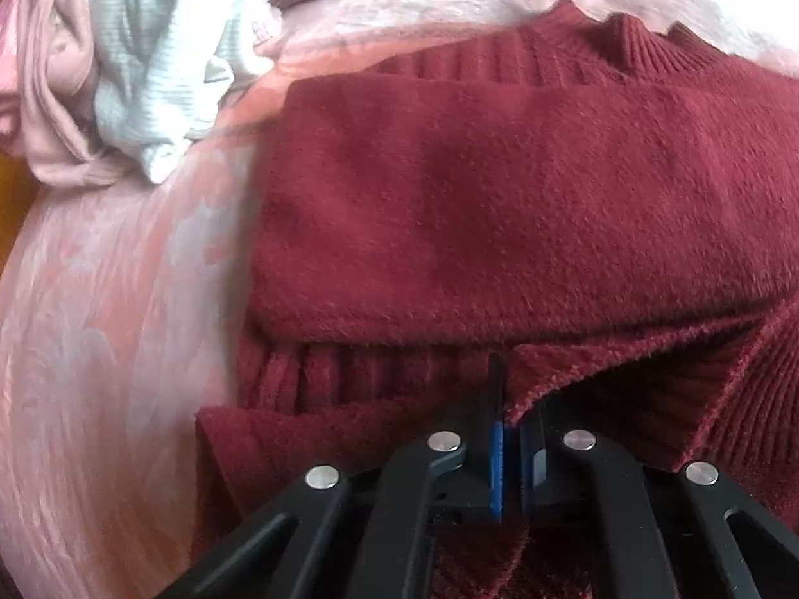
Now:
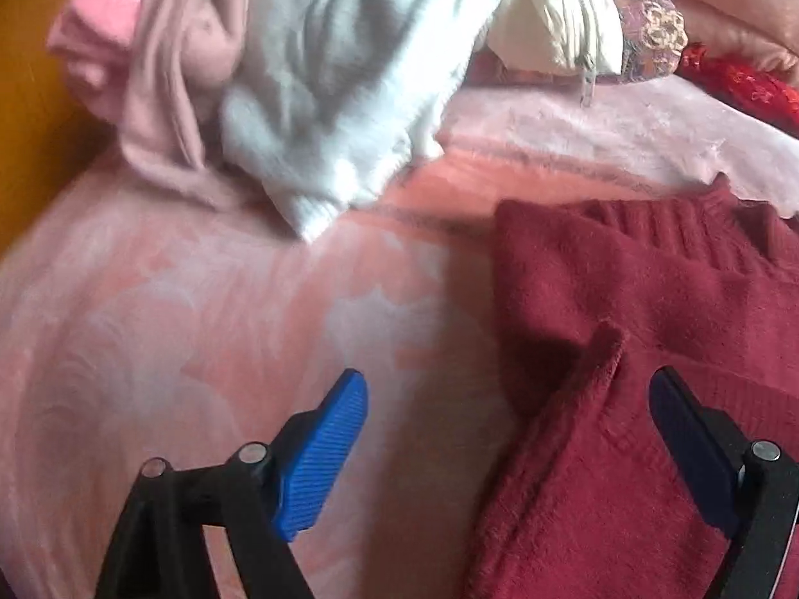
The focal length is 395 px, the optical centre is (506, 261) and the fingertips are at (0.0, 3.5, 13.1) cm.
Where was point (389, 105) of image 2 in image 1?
[179, 44]
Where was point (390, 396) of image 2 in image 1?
[199, 290]
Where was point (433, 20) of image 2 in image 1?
out of view
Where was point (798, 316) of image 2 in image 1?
[648, 119]
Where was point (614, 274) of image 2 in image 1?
[382, 117]
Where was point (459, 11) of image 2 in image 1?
out of view
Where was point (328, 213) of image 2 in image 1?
[166, 153]
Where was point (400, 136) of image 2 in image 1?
[216, 67]
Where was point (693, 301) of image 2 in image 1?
[476, 121]
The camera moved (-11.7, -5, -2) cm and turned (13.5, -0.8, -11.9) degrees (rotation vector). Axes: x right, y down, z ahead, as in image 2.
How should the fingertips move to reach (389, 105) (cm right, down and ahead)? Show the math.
Same point in image 1: (179, 44)
Lens distortion: too large to triangulate
Estimated depth ≈ 22.8 cm
Right of the camera ≈ -7.4 cm
Down from the camera ≈ -9.9 cm
Offset = (right, down, depth) - fingertips = (-7.4, -9.9, 22.8) - (0.0, 3.5, 13.1) = (-7.4, -13.4, 9.7) cm
Would closing now pinch that exact spot? no
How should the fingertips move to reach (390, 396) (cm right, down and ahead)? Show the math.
Same point in image 1: (199, 290)
Lens distortion: too large to triangulate
Estimated depth ≈ 19.3 cm
Right of the camera ≈ -6.1 cm
Down from the camera ≈ 7.1 cm
Offset = (right, down, depth) - fingertips = (-6.1, 7.1, 19.3) - (0.0, 3.5, 13.1) = (-6.1, 3.6, 6.2) cm
Would closing now pinch that exact spot? no
